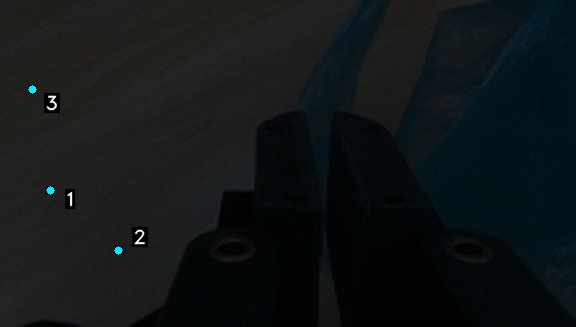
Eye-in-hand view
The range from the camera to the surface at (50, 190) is 11 in.
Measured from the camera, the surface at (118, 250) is 11 in away.
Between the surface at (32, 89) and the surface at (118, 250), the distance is 5 in.
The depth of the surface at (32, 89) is 13 in.
